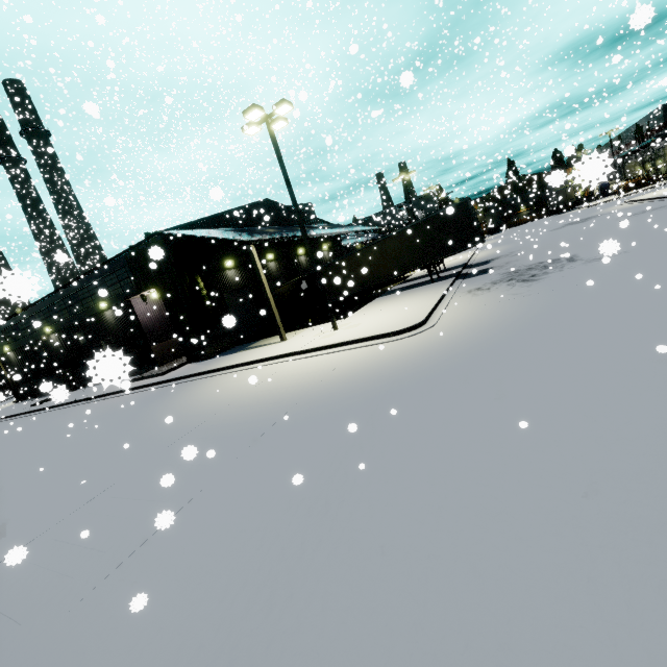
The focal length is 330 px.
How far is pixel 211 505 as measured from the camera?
5.35m

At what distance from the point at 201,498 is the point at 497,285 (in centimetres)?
1487

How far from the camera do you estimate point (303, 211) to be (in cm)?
3503

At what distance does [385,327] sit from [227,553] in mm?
9897

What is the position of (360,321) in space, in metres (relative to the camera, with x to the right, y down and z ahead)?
(1.30, -0.58, 16.27)

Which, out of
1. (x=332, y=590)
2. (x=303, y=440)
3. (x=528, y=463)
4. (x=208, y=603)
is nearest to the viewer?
(x=332, y=590)

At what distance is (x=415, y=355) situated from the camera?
30.8 ft

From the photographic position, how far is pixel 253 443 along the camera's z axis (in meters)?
7.17

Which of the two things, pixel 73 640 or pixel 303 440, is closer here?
pixel 73 640

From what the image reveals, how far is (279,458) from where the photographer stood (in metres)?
6.16

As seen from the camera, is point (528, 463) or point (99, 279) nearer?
point (528, 463)

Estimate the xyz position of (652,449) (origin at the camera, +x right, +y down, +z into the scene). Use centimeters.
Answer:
(350, 127, 365)

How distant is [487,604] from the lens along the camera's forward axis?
2.69m

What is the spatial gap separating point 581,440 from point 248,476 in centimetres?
503

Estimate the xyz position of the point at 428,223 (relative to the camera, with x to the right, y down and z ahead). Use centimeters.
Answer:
(587, -676, 2052)

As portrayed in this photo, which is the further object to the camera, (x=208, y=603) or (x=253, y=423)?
(x=253, y=423)

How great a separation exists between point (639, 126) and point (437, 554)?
84703 millimetres

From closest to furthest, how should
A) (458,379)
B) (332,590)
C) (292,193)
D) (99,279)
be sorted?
(332,590)
(458,379)
(292,193)
(99,279)

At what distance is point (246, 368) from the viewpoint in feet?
49.3

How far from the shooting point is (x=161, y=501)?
19.7 ft

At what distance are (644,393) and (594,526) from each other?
8.77ft

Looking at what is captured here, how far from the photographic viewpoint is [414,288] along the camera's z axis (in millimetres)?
22188

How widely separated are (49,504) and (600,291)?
1516 centimetres
